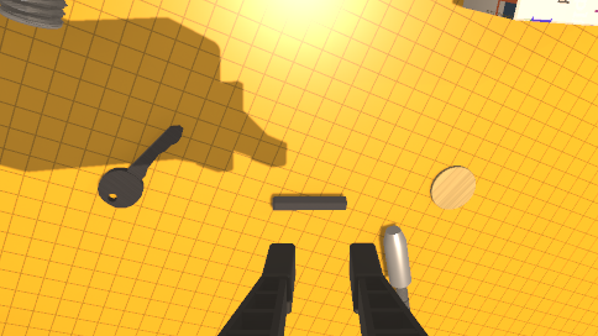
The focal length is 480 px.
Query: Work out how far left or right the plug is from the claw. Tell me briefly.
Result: Estimate: 40 mm to the right.
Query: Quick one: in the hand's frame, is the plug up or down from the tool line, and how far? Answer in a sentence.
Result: It's 44 mm down.
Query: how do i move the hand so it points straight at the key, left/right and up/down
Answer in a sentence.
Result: Translate 83 mm to the left and 12 mm up.
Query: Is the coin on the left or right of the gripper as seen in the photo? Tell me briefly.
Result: The coin? right.
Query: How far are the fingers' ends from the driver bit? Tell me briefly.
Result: 82 mm.
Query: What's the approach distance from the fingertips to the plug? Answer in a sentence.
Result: It's 93 mm.
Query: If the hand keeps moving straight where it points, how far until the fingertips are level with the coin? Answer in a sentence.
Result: The coin is 103 mm ahead.
